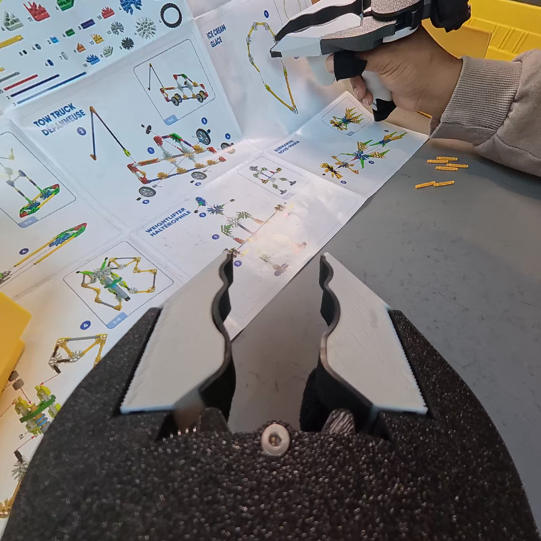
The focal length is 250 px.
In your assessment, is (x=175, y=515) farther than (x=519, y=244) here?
No

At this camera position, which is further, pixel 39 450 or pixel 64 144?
pixel 64 144

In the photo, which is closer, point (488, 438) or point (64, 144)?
point (488, 438)

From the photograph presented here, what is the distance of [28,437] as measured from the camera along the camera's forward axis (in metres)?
0.14

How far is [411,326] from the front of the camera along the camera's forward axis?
0.273ft

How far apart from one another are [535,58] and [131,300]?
0.44 meters

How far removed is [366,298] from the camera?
0.10 metres

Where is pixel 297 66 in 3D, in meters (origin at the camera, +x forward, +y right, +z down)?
(0.347, 0.038, -0.271)

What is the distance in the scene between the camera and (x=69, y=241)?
226 mm

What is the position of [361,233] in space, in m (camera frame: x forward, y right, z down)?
(0.238, 0.088, -0.035)

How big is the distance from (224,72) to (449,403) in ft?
1.18

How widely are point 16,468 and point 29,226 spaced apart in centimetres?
19.1

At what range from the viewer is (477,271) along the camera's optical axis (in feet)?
0.70

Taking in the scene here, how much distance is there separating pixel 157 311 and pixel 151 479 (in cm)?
5.6

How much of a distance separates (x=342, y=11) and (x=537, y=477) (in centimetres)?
42.5

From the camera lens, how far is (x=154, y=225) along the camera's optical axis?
0.24 metres

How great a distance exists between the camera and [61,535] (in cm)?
4.0

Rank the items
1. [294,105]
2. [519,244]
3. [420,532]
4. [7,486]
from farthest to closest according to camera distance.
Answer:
[294,105], [519,244], [7,486], [420,532]

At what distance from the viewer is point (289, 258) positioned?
8.65 inches

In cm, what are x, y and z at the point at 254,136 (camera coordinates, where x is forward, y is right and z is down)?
(33.1, -2.0, -17.1)

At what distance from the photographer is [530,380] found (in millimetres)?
158

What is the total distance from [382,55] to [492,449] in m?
0.35

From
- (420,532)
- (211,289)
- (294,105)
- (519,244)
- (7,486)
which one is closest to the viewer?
(420,532)
